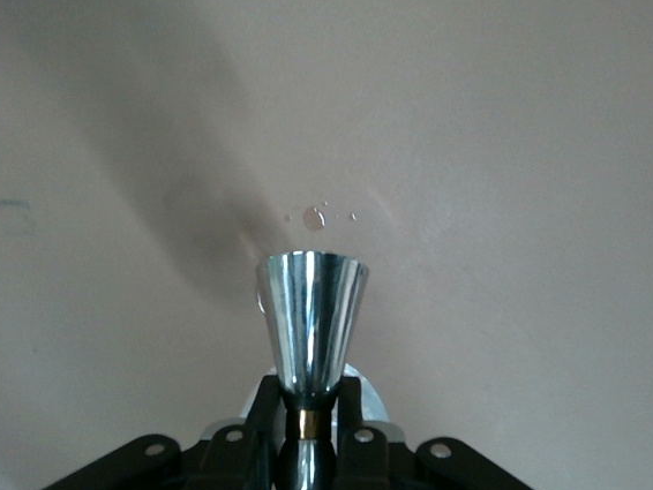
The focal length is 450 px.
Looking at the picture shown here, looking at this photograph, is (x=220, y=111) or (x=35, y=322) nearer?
(x=220, y=111)

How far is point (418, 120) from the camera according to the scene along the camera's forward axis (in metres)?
0.298

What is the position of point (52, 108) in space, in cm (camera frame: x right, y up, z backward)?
(-16.7, 8.3, -27.7)

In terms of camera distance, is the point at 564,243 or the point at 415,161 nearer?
the point at 415,161

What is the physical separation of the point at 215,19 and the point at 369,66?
0.316ft

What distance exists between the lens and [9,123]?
0.913 ft

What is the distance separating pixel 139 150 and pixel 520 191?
0.878ft

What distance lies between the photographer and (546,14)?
0.277m

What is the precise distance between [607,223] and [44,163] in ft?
1.334

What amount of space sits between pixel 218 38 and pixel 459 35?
0.148 m

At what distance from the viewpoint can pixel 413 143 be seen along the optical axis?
30.5 cm

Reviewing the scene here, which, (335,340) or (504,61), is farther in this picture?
(504,61)

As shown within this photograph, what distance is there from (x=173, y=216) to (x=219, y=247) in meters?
0.038

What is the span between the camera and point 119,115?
0.282 metres

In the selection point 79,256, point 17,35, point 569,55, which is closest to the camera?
point 17,35

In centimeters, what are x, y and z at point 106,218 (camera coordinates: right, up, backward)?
(-15.0, 1.8, -30.8)

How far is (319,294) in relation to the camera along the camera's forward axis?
0.143m

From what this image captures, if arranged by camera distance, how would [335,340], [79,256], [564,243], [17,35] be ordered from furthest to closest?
[564,243] → [79,256] → [17,35] → [335,340]

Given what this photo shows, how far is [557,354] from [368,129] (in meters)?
0.271

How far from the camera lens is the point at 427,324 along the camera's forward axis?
36.9 centimetres

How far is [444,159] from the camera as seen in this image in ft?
1.021

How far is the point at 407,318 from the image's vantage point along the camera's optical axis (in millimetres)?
364

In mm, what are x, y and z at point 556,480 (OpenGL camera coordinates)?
(250, -256, -471)
